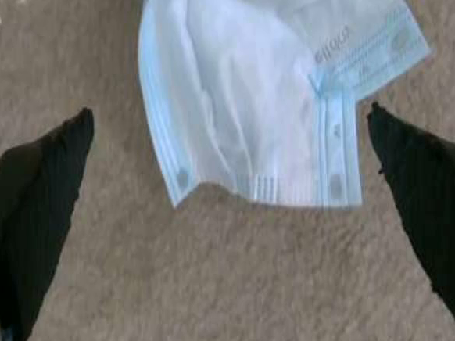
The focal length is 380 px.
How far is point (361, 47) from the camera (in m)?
0.151
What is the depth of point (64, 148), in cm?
10.8
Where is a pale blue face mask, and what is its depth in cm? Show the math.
Pixel: (262, 83)
Edges: (139, 50), (423, 35)
Size in pixels = √((423 − 139)² + (50 − 35)²) = 284 px
Real size ≈ 10.9 cm
Distance from the camera = focal length × real size ÷ size in pixels = 380 × 10.9 ÷ 284 = 14.6 cm
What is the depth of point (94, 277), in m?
0.180
